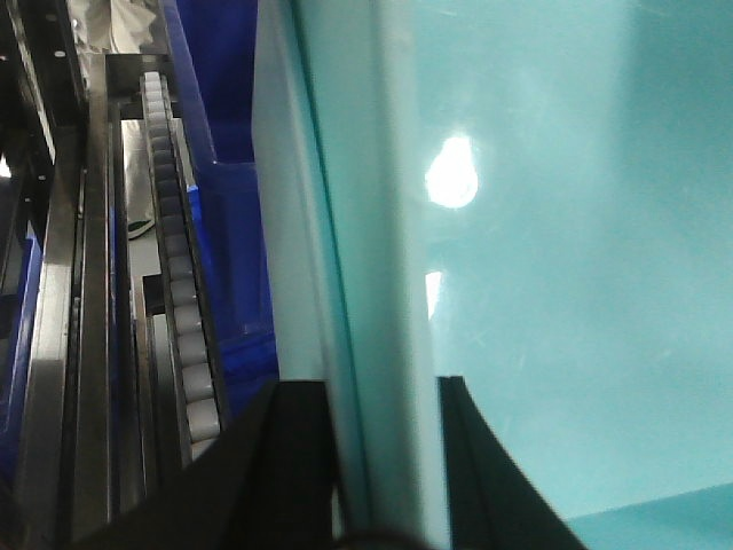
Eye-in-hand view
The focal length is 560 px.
Query: How far is it from the pale cyan blue bin at (550, 287) over to pixel (26, 441)? Use centimeters. Use a full sentence.
Result: As the crow flies, the pale cyan blue bin at (550, 287) to pixel (26, 441) is 35.7 centimeters.
Query: How far is it from pixel (254, 519) over to pixel (344, 440)? Use centimeters. Use a full sentence.
Result: As the crow flies, pixel (254, 519) to pixel (344, 440) is 2.1 centimeters.
Query: How far is it from pixel (690, 272) over to pixel (181, 62)? Use centimeters. Use a full sentence.
Result: As the crow flies, pixel (690, 272) to pixel (181, 62) is 49.0 centimeters.
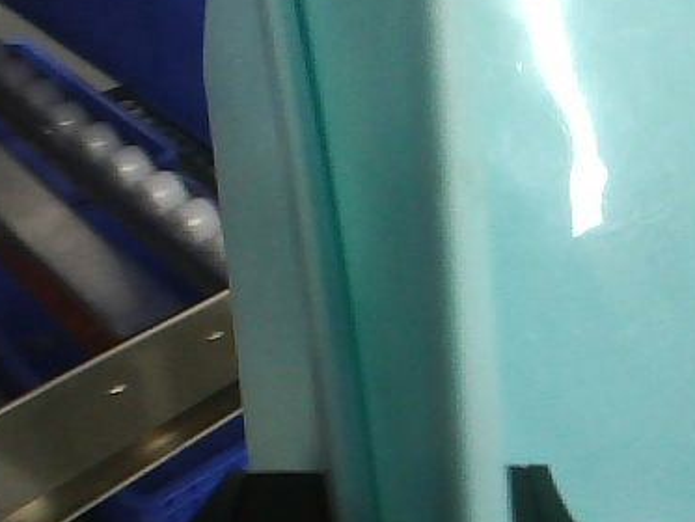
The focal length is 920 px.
Query: How far is it from pixel (403, 381) over to pixel (354, 86)? Use centimeters. Use a full sentence.
Result: As the crow flies, pixel (403, 381) to pixel (354, 86) is 3.0 centimeters.
Query: How far is it from pixel (315, 77) over to pixel (507, 38)? Use centimeters. Use a full sentence.
Result: As the crow flies, pixel (315, 77) to pixel (507, 38) is 8.1 centimeters.
Query: How far is it from pixel (313, 440) over to pixel (449, 459)? Use centimeters. Use a full sentence.
Result: As the crow flies, pixel (313, 440) to pixel (449, 459) is 2.9 centimeters.
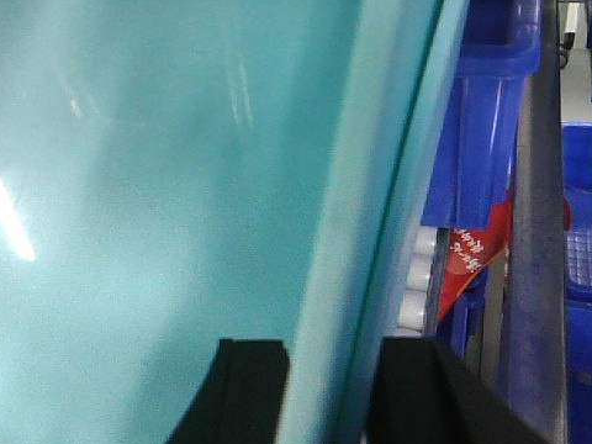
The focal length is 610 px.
Query: How far is it from the pale cyan bin wall at (119, 185) over to pixel (312, 227)? Use centimeters. Use a full sentence.
Result: As the crow flies, the pale cyan bin wall at (119, 185) to pixel (312, 227) is 7.2 centimeters.
Query: How far is it from pixel (63, 15) over to pixel (173, 180)? Use centimeters. Use a full sentence.
Result: As the crow flies, pixel (63, 15) to pixel (173, 180) is 7.4 centimeters.
Query: How far is it from pixel (130, 193) over to pixel (511, 398)? Use centimeters. Use a full sentence.
Result: As the crow flies, pixel (130, 193) to pixel (511, 398) is 26.5 centimeters.
